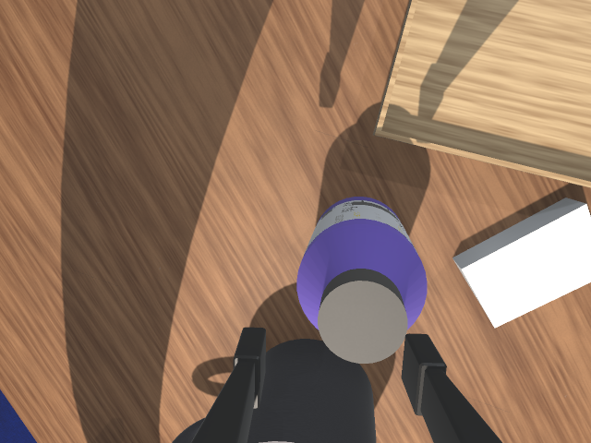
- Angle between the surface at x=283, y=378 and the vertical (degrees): 0
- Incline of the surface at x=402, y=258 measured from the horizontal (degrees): 58
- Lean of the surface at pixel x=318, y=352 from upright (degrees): 0
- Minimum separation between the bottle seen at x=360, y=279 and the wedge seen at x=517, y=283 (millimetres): 28
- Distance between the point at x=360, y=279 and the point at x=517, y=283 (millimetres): 138
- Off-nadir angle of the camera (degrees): 14
